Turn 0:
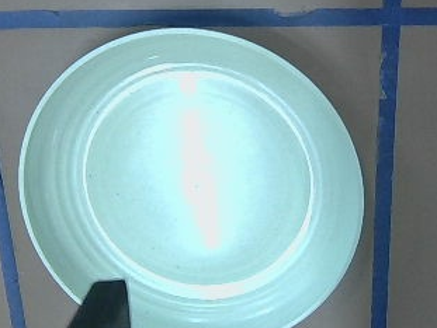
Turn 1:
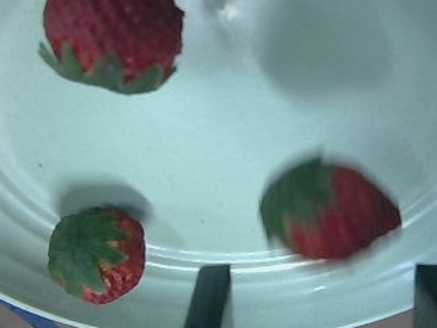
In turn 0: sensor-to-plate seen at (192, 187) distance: 39 cm.
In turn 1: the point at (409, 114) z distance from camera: 19 cm.
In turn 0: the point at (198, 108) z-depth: 37 cm.
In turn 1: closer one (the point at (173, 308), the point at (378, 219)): The point at (378, 219).
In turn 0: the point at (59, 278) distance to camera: 40 cm.
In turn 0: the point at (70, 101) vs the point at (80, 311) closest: The point at (80, 311).
